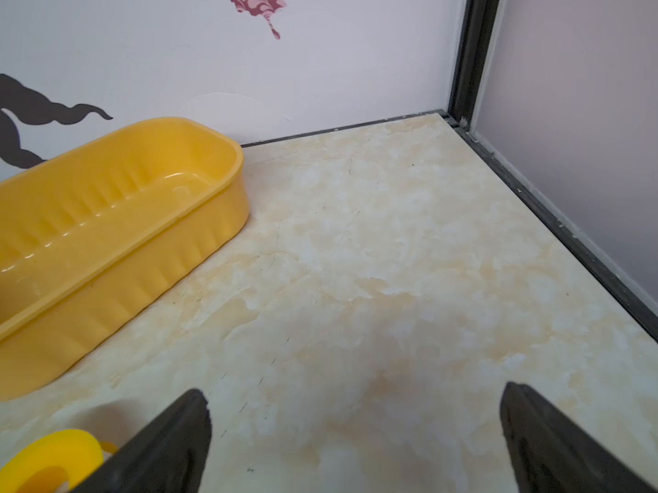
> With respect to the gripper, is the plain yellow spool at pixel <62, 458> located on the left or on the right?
left
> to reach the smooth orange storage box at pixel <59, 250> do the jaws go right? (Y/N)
N
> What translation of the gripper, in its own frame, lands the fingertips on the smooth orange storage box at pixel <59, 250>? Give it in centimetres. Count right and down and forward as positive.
[-28.3, +5.8, +18.7]
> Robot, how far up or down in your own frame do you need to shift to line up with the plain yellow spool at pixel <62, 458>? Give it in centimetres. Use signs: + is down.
+8.7
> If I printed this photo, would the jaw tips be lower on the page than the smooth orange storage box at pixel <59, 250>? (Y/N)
Y
